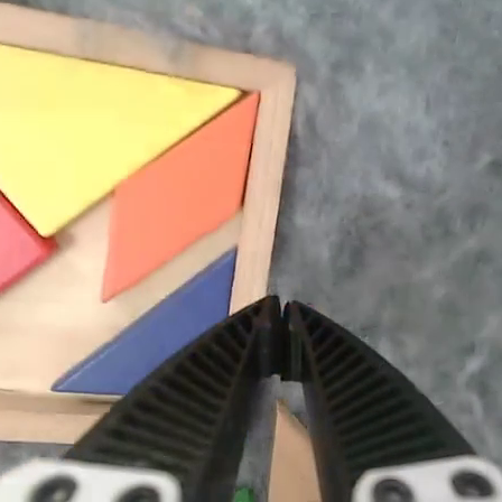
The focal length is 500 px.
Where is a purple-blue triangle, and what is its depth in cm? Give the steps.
Position in the image: (156, 333)
Edge pixels: (83, 393), (233, 279)
Apparent size = sqrt((233 - 83)^2 + (393 - 279)^2) = 188 px
Real size: about 5.7 cm
Depth = focal length * real size / apparent size = 500 * 5.7 / 188 = 15.2 cm
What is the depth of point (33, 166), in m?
0.144
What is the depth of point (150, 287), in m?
0.159
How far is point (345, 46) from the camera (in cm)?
16.0
